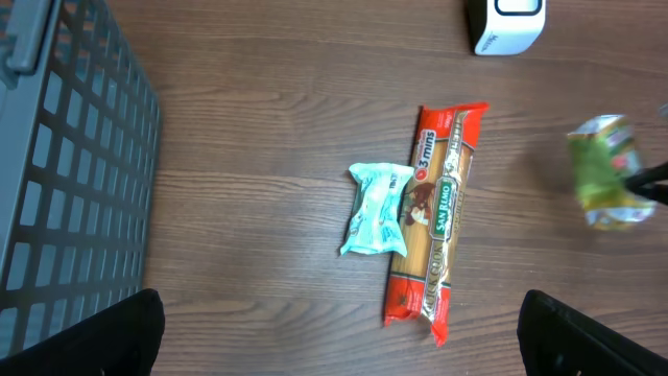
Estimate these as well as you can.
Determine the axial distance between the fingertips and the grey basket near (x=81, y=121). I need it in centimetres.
18.3
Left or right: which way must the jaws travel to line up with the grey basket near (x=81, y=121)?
left
